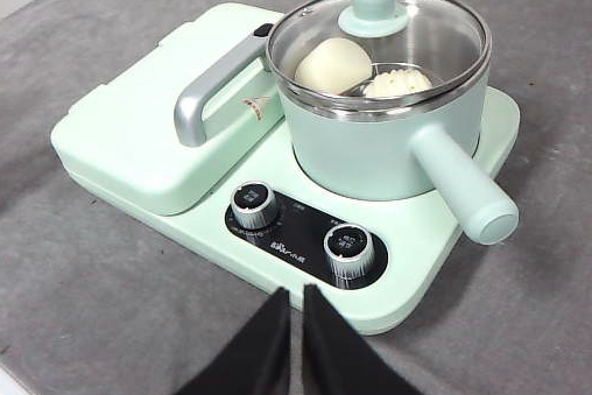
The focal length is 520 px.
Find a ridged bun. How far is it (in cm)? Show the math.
Pixel: (397, 82)
Opposite edges: (364, 89), (428, 78)
Span in pixels = √((428 − 364)² + (89 − 78)²) = 65 px
True span ≈ 4.8 cm
Distance = focal length × true span ÷ span in pixels = 520 × 4.8 ÷ 65 = 38.4 cm
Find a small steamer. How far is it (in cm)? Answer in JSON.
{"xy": [378, 127], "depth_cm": 34.2}
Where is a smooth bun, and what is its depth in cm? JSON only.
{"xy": [333, 66], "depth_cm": 40.6}
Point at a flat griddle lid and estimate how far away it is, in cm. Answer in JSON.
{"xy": [162, 122], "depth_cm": 44.6}
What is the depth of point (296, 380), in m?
0.36
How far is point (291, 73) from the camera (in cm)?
40.4
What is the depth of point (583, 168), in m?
0.45
